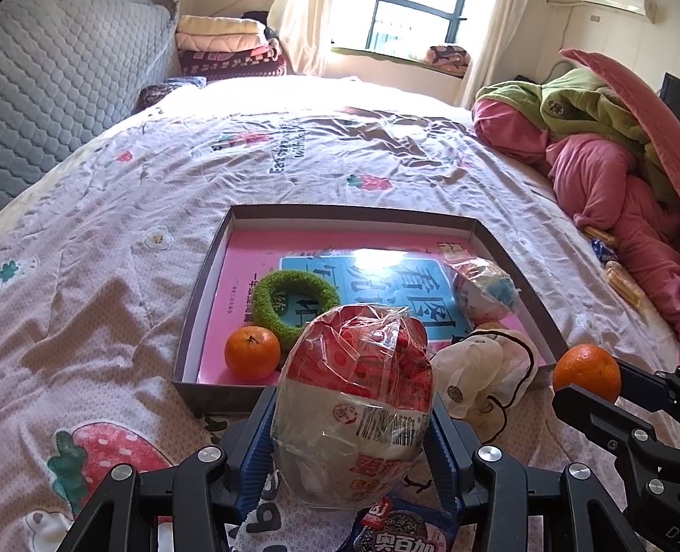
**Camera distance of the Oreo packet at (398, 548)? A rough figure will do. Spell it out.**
One hundred fourteen millimetres.

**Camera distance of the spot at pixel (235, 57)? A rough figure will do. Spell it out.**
One thousand three hundred ninety-two millimetres.

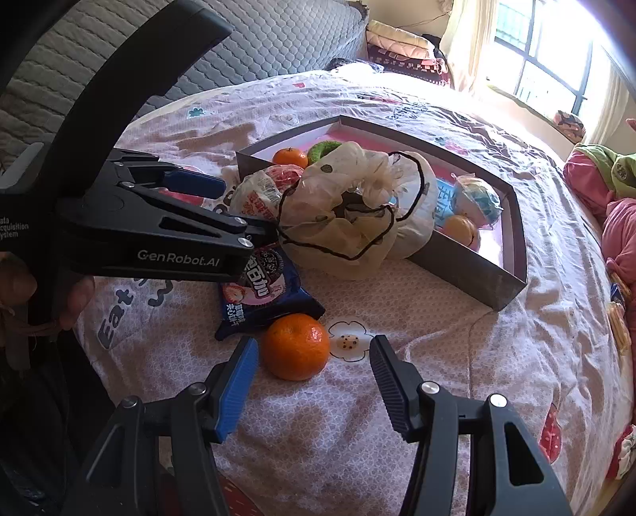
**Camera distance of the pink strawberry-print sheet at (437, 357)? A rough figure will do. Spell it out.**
One hundred forty-one millimetres.

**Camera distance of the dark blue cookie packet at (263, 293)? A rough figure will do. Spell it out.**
One hundred forty-two millimetres.

